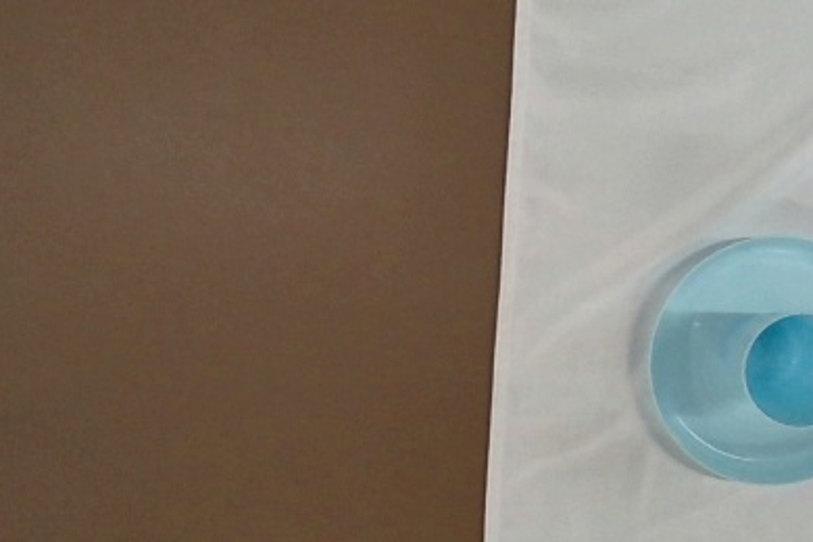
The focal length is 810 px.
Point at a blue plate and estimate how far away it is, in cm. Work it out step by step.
Position in the image: (776, 326)
Edges: (776, 238), (776, 482)
Span in pixels = 482 - 238 = 244 px
Physical span ≈ 18.3 cm
Depth = focal length × physical span / span in pixels = 810 × 18.3 / 244 = 60.8 cm
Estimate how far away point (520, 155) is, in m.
0.592
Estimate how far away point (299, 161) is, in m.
0.596
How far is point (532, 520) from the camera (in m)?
0.626
